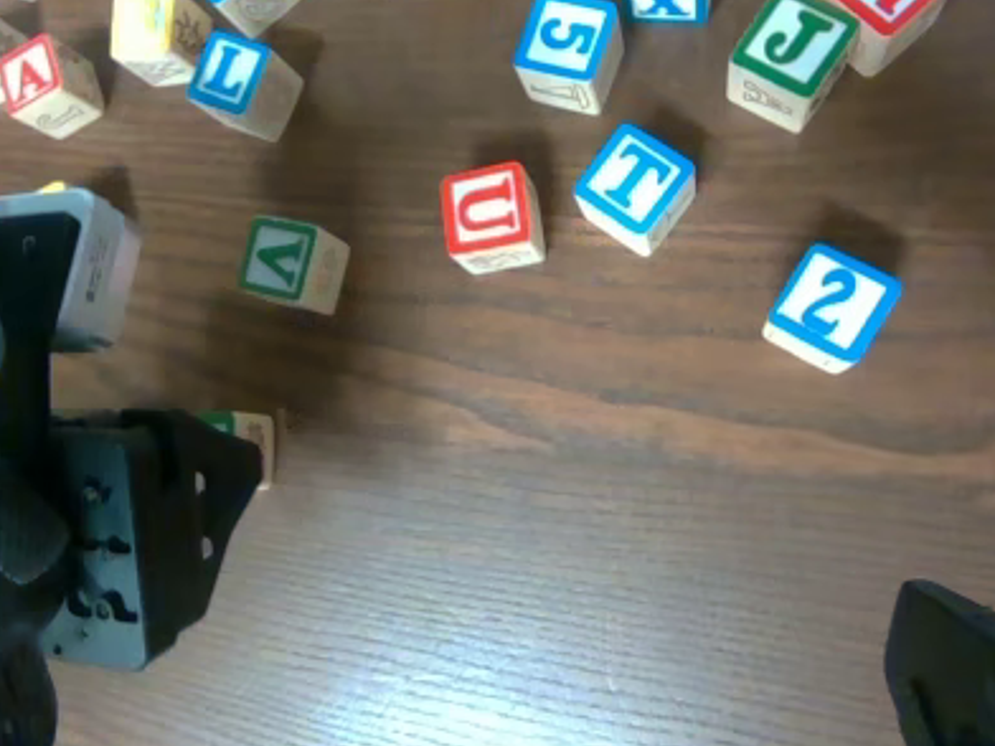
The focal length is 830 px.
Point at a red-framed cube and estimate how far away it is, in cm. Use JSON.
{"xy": [491, 204], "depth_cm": 29.0}
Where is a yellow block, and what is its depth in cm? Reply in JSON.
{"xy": [140, 8], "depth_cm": 34.5}
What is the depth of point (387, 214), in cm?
33.5
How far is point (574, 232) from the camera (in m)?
0.31
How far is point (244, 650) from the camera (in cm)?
33.4
